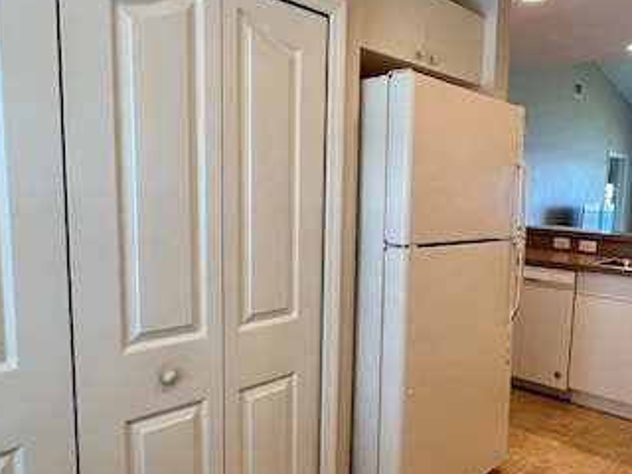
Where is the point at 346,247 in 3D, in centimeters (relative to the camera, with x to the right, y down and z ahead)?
(12, 4, 183)

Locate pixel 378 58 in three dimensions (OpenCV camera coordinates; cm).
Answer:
(26, -68, 206)

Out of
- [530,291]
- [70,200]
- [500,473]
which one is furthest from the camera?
[530,291]

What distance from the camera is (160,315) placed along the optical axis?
1455 millimetres

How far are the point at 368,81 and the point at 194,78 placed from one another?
2.03 ft

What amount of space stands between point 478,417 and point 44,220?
67.7 inches

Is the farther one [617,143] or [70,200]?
[617,143]

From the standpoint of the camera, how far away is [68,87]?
129 centimetres

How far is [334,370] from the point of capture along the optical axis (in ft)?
5.97

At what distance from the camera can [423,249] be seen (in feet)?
5.91

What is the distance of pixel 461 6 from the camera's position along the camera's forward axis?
7.32ft

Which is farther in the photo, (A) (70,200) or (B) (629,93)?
(B) (629,93)

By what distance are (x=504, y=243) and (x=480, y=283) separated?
0.73 feet

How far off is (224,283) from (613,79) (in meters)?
7.37

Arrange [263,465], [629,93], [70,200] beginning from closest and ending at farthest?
1. [70,200]
2. [263,465]
3. [629,93]

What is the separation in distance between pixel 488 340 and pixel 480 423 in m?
0.37

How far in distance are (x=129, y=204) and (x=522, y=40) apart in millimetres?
3048

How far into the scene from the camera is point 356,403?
194 centimetres

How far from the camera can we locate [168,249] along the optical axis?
145cm

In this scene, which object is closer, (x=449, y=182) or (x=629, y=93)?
(x=449, y=182)

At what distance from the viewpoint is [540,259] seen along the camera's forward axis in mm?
3200

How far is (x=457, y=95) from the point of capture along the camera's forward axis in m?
1.84

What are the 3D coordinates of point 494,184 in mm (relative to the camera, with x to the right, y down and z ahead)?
(723, -207, 2044)
